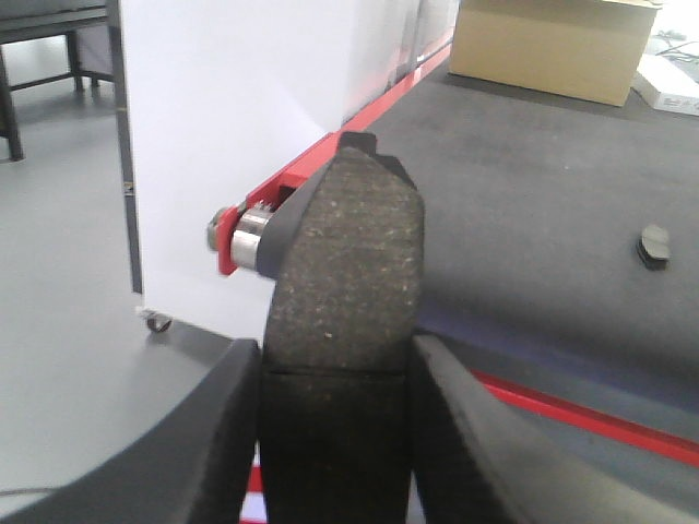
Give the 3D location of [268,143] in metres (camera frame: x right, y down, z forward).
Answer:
(-0.151, -0.211, 1.196)

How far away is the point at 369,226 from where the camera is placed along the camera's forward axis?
0.122 meters

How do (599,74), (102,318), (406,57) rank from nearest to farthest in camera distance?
(599,74) < (406,57) < (102,318)

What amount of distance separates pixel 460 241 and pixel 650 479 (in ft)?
3.754

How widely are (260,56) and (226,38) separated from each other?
83 millimetres

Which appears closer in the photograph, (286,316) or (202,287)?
(286,316)

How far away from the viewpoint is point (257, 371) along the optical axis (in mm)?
104

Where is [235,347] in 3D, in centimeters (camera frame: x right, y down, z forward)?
(-2.1, 2.3, 11.1)

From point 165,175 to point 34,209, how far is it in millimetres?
1248

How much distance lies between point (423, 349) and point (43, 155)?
120.83 inches

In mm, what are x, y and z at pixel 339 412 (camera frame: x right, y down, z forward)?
(1, 34, 106)

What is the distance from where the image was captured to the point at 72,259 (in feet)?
6.503

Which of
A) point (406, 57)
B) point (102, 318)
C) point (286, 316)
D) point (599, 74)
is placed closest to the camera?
point (286, 316)

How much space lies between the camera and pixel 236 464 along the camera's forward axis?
8.8cm

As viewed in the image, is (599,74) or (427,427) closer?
(427,427)

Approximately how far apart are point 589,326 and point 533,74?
1.004m

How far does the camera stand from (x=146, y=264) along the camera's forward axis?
1520mm

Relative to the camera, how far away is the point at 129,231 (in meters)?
1.490

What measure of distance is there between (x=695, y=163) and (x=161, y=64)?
112.0 centimetres

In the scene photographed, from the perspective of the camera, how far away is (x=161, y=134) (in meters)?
1.301

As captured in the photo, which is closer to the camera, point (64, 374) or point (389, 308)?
point (389, 308)

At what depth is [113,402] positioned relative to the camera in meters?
1.432

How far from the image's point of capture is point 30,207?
2.281m
